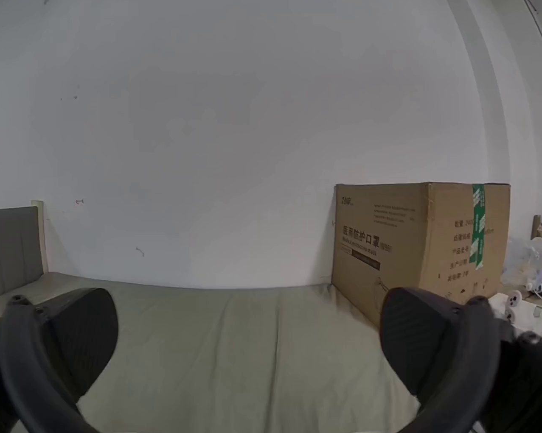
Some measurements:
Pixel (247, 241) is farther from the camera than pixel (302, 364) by 20.3 inches.
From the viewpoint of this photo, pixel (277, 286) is 45.0 inches away.
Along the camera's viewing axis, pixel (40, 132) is 32.4 inches out.
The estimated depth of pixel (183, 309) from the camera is 33.2 inches.
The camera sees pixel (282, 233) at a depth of 44.2 inches.
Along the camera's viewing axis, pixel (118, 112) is 35.9 inches out.
